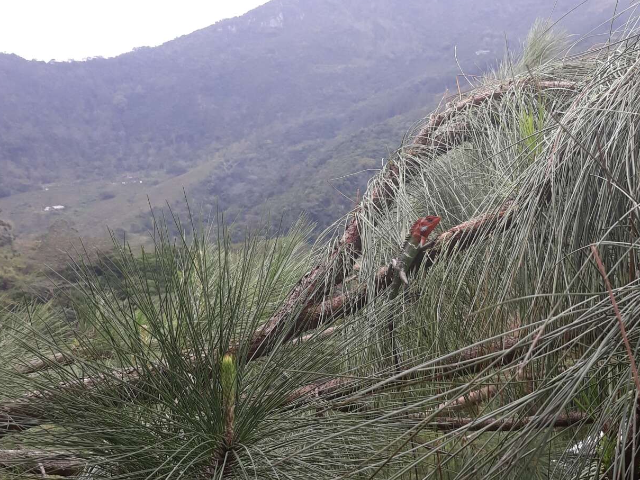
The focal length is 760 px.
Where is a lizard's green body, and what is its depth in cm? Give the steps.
Pixel: (411, 252)
Edges: (389, 297), (430, 216)
Apparent size = √((430 - 389)² + (297 - 216)²) = 91 px
Actual size ≈ 11.0 cm
Depth = focal length · actual size / apparent size = 760 · 11.0 / 91 = 91.9 cm
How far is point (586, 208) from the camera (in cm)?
66.7
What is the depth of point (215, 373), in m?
0.743
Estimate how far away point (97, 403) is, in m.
0.770
